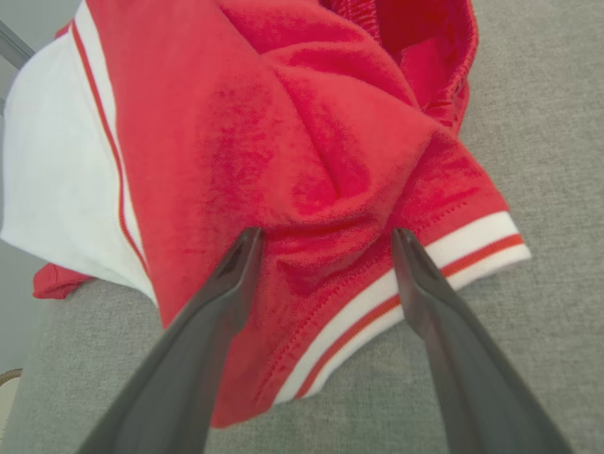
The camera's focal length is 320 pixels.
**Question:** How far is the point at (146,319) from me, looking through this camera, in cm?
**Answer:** The distance from the camera to the point at (146,319) is 17.3 cm.

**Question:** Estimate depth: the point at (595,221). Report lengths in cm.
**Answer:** The point at (595,221) sits 11.6 cm from the camera.

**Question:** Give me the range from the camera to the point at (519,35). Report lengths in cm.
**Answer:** The camera is separated from the point at (519,35) by 17.0 cm.

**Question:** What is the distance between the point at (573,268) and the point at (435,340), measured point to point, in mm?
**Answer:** The distance separating the point at (573,268) and the point at (435,340) is roughly 82 mm.

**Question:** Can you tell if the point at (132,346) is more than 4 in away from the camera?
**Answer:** yes

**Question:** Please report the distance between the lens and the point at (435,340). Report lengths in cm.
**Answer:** The depth of the point at (435,340) is 7.2 cm.

